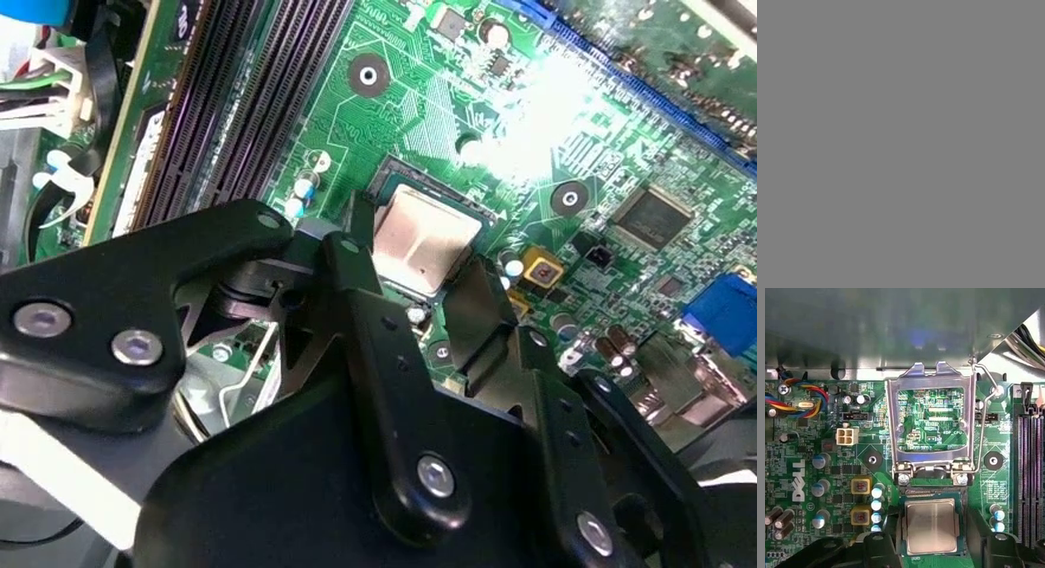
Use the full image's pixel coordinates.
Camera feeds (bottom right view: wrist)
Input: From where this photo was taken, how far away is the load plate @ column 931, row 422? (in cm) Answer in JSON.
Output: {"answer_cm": 16.7}
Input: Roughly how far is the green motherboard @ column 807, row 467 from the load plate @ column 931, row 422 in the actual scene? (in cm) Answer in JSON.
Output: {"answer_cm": 8.3}
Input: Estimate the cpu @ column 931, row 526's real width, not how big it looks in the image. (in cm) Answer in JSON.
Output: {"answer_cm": 2.8}
